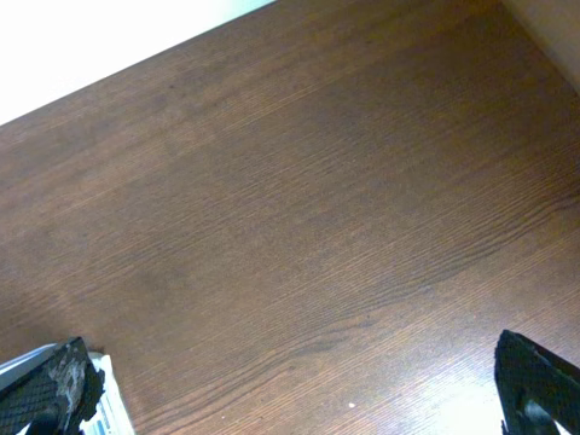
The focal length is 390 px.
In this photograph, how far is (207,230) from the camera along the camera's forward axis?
1.469 feet

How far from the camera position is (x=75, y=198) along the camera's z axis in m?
0.454

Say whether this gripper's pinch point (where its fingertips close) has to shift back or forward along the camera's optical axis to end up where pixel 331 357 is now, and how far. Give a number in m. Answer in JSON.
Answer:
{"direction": "forward", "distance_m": 0.320}

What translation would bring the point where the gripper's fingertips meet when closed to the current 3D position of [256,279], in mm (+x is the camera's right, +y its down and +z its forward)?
(-34, 34, 340)

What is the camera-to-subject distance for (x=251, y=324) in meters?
0.422

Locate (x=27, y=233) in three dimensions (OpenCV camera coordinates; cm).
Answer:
(-30.5, 1.9, 44.1)

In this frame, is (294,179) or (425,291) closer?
(425,291)

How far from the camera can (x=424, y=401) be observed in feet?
1.329

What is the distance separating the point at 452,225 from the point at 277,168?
8.38 inches

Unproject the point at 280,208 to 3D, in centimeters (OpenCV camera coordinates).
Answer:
(-1.1, -1.1, 45.7)

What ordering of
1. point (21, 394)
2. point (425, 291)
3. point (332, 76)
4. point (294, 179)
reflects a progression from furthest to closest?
point (332, 76), point (294, 179), point (425, 291), point (21, 394)

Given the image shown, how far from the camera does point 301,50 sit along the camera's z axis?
513 millimetres

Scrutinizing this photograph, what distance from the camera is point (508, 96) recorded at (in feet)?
1.641

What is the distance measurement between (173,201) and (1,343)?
0.238 metres

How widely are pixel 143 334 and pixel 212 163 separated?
0.682 ft

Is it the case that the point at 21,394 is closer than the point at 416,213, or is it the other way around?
the point at 21,394

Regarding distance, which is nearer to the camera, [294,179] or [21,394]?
[21,394]

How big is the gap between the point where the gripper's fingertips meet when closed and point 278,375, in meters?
0.341

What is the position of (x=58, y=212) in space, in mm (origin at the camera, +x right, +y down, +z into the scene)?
(-272, -6, 449)

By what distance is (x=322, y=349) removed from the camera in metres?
0.417

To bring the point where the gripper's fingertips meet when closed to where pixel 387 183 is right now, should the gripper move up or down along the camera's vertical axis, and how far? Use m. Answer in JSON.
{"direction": "up", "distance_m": 0.075}

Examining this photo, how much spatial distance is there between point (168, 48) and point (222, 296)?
0.333 metres

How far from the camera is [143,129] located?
479 mm

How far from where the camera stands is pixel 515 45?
520 mm

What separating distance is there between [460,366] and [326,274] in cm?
16.8

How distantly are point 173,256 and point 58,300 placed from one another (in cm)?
13.4

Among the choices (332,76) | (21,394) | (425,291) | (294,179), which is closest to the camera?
(21,394)
